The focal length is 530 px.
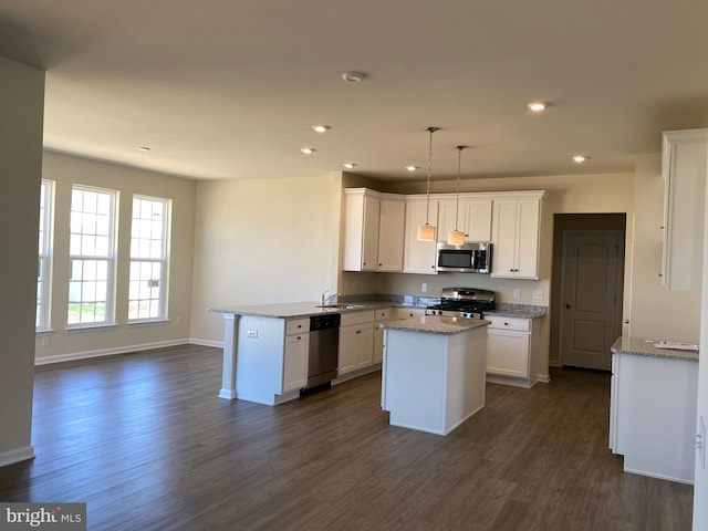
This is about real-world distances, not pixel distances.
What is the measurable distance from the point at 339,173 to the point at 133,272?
11.2 feet

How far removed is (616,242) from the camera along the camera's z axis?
7.70 meters

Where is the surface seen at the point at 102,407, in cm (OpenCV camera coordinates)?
(-234, 132, 493)

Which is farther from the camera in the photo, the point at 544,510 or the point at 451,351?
the point at 451,351

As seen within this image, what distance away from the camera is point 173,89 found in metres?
3.90

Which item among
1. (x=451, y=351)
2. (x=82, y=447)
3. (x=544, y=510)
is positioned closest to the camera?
(x=544, y=510)

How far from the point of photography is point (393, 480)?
139 inches

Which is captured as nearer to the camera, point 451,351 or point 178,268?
point 451,351

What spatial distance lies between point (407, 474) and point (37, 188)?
3.18 metres

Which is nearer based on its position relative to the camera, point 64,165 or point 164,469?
point 164,469

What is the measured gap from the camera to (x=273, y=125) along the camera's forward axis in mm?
4848

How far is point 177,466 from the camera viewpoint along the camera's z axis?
3.61 m

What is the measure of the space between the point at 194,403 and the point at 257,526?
8.56 ft

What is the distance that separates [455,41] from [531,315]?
4399 mm

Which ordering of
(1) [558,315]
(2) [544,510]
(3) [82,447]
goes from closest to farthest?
(2) [544,510] < (3) [82,447] < (1) [558,315]

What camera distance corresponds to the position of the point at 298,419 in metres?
4.81

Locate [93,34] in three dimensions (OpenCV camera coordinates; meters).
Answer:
(-1.48, -1.31, 3.02)

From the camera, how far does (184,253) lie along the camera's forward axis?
8.65 metres

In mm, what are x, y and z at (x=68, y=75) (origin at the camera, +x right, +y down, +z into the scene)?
(-2004, -1330, 3719)

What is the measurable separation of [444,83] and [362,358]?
3996mm

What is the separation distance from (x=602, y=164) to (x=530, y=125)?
1997 mm

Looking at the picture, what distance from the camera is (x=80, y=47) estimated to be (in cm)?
320

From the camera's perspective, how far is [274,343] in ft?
17.3
